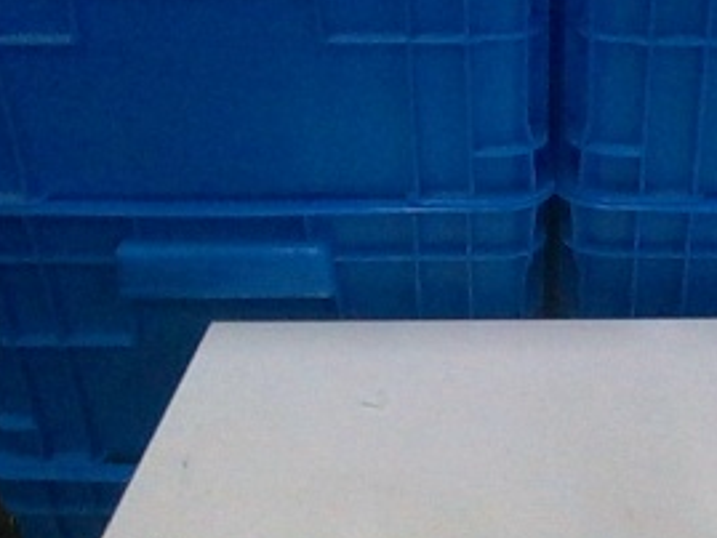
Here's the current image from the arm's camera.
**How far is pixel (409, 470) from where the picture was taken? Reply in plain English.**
Approximately 43.1 cm.

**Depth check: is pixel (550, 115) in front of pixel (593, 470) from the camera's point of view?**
no

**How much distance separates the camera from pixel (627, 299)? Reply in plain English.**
Estimated at 54.2 cm.

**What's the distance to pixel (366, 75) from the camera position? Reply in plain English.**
49.8 cm from the camera.

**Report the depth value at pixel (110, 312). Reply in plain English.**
Approximately 56.9 cm.

